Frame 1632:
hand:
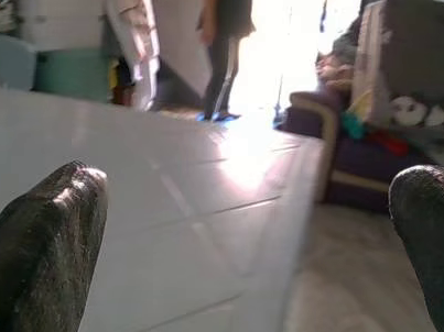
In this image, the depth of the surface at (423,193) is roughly 0.09 m.
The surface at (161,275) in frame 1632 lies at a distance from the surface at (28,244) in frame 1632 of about 0.26 m.
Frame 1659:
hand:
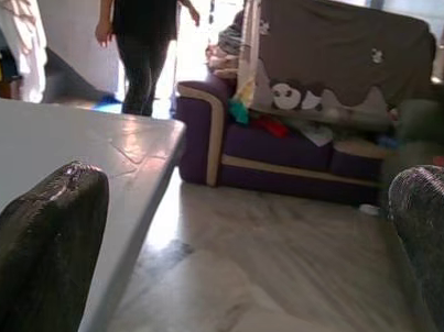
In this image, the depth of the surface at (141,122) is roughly 0.66 m.
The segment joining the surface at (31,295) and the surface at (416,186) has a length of 0.08 m.
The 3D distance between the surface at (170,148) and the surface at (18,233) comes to 0.51 m.
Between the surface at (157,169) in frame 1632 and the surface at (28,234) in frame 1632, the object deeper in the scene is the surface at (157,169) in frame 1632.
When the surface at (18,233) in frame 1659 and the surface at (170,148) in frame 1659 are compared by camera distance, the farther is the surface at (170,148) in frame 1659.
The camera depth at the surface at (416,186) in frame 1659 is 0.09 m.
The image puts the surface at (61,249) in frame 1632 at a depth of 0.07 m.
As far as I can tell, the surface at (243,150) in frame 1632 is 0.58 m from the camera.
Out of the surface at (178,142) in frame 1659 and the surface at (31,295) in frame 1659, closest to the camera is the surface at (31,295) in frame 1659.
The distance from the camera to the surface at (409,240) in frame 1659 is 0.10 m.
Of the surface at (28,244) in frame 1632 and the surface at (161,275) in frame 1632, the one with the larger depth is the surface at (161,275) in frame 1632.
